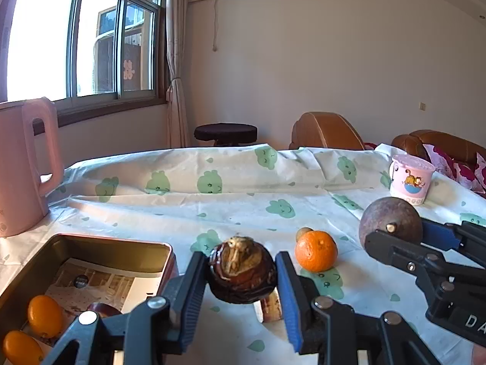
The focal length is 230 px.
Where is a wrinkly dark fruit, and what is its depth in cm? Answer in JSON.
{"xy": [242, 274], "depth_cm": 10.5}
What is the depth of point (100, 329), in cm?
6.1
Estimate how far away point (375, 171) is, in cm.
47.5
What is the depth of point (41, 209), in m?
0.303
